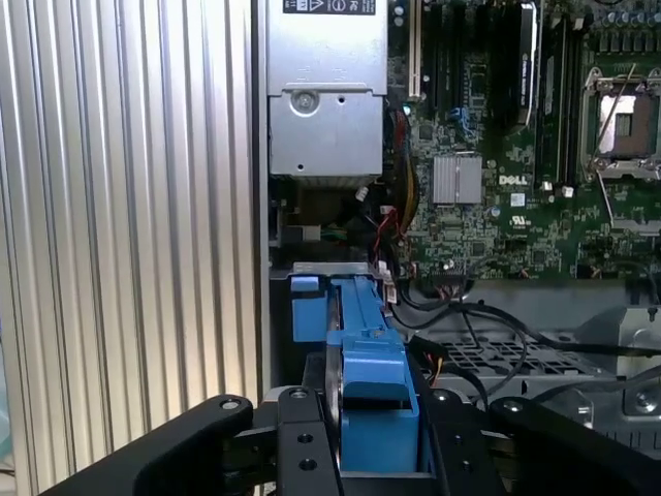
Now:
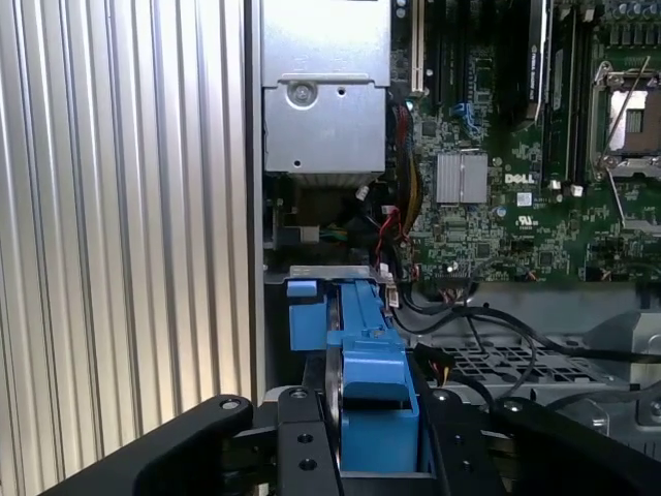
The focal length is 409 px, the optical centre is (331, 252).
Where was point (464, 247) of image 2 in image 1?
[459, 246]
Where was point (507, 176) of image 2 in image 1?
[501, 177]
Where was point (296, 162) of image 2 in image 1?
[300, 166]
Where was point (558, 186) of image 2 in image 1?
[549, 187]
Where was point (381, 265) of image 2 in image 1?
[380, 262]
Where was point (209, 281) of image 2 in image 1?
[214, 279]
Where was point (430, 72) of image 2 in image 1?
[426, 78]
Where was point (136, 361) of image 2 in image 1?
[144, 355]
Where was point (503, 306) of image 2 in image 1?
[497, 303]
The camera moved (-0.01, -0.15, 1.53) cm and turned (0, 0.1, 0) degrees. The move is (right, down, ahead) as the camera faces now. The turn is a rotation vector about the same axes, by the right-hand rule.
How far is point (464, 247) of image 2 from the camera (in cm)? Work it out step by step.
In image 1: (459, 246)
Lens distortion: small
Without the rotation = (459, 246) rotated by (0, -0.1, 0) degrees = (458, 246)
Shift in x = 458 - 464 = -6 px, too small to triangulate
Estimated depth ≈ 36.7 cm
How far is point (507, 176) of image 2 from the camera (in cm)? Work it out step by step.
In image 1: (501, 177)
Lens distortion: small
Without the rotation = (501, 177) rotated by (0, -0.1, 0) degrees = (500, 177)
Shift in x = 500 - 507 = -7 px, too small to triangulate
Estimated depth ≈ 36.1 cm
